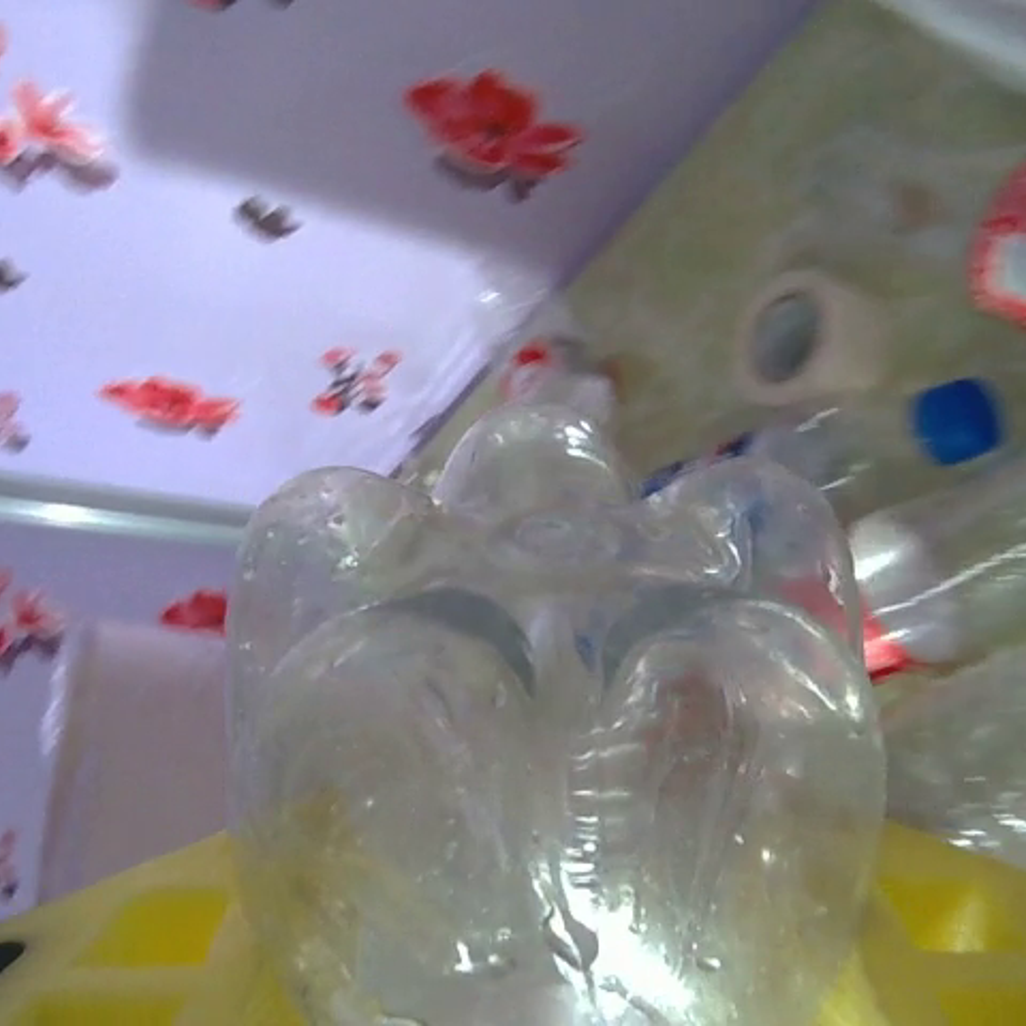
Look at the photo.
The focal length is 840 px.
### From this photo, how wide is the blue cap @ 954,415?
30 mm

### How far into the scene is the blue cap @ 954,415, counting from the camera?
308 mm

